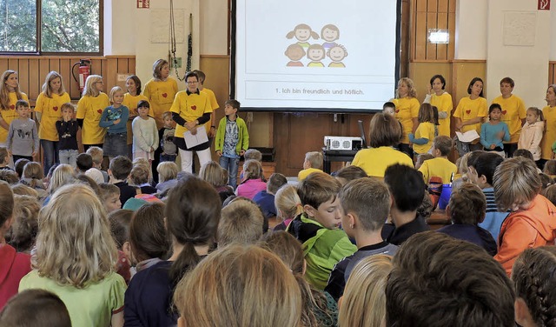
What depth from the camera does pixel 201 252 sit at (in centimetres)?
248

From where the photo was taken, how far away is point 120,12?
34.7 ft

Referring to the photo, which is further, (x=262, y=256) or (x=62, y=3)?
(x=62, y=3)

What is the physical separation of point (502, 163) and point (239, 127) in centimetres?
594

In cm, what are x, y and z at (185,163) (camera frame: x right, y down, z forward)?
(-118, -1, 952)

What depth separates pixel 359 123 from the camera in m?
9.68

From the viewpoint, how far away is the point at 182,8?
33.7ft

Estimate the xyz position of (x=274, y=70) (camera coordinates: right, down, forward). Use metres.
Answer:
(-0.04, -1.29, 10.38)

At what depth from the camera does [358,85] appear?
34.2 feet

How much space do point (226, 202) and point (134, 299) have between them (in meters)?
2.10

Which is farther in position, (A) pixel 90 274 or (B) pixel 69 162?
(B) pixel 69 162

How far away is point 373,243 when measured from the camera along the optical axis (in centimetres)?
291

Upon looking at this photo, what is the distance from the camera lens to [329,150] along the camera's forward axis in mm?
9438

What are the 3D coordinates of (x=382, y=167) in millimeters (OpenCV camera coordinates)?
(677, 25, 4816)

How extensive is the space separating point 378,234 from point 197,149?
6.73 m

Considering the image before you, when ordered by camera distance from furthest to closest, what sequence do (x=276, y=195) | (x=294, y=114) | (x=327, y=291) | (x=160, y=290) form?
(x=294, y=114)
(x=276, y=195)
(x=327, y=291)
(x=160, y=290)

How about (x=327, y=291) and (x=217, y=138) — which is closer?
(x=327, y=291)

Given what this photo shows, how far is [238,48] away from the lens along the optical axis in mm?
10266

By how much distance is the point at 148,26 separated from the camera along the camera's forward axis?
10.2 meters

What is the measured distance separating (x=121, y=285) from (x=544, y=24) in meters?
9.22

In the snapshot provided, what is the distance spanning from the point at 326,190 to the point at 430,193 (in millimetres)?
2448

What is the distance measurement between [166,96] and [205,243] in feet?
24.9

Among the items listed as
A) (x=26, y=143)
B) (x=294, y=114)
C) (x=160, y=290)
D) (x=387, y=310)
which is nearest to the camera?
(x=387, y=310)
